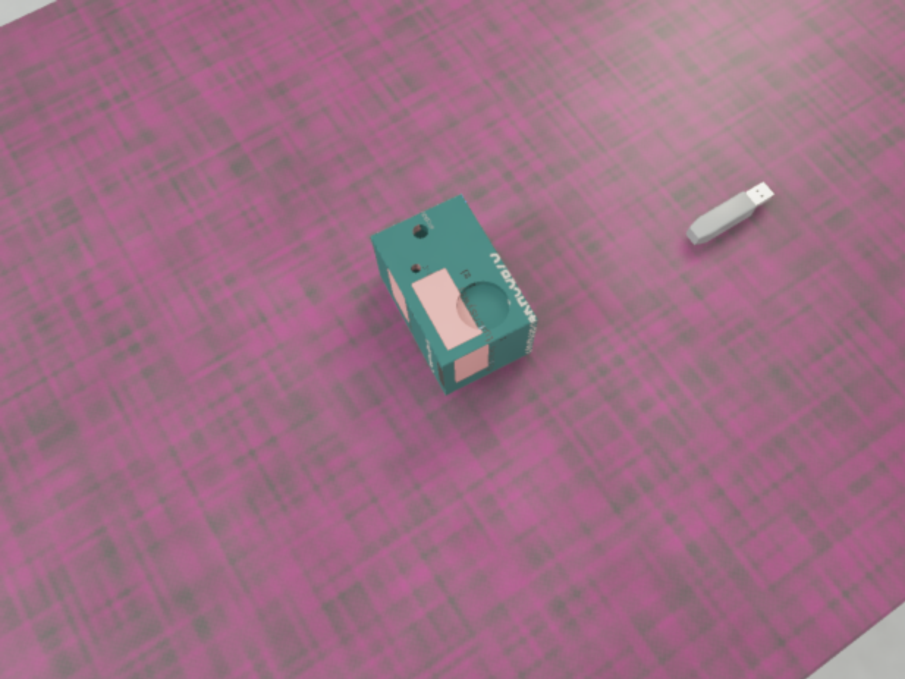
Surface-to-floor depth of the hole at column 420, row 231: 0.5 cm
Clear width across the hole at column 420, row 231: 0.7 cm
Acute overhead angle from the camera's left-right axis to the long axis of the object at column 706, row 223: 32°
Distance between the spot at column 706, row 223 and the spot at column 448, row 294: 13.8 cm
